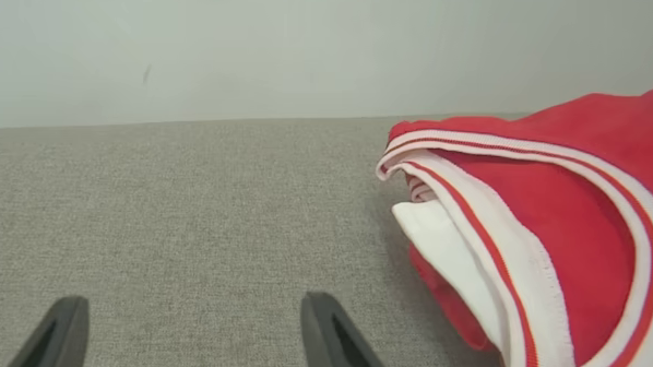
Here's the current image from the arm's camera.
- Need to know the nearer one: the spot at pixel <478, 140> or the spot at pixel <565, 44>.
= spot at pixel <478, 140>
- Please tell me the depth of the spot at pixel <328, 249> as seen from the camera. [cm] Number only.
= 24.0
- Tell me if the spot at pixel <248, 140> is farther away than the spot at pixel <410, 148>. Yes or no?
= yes
- Camera distance of the spot at pixel <632, 130> in cm? Number only.
= 22.8
- From the camera, how far is the spot at pixel <10, 293> in cm? Number only.
= 19.3
